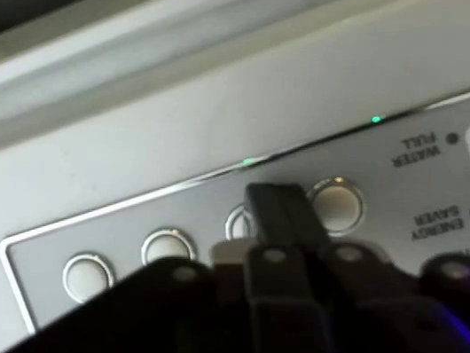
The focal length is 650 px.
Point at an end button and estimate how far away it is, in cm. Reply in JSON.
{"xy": [87, 278], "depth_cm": 19.6}
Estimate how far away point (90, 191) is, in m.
0.191
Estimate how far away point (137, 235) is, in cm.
19.1
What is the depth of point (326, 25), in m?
0.170
